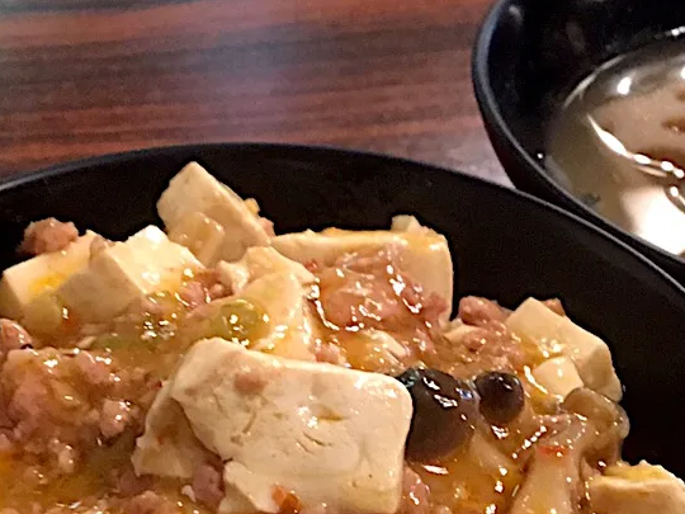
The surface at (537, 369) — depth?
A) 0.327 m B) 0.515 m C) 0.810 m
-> A
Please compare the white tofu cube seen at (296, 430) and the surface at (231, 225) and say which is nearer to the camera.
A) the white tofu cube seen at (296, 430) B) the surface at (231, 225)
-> A
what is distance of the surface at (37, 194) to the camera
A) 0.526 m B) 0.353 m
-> B
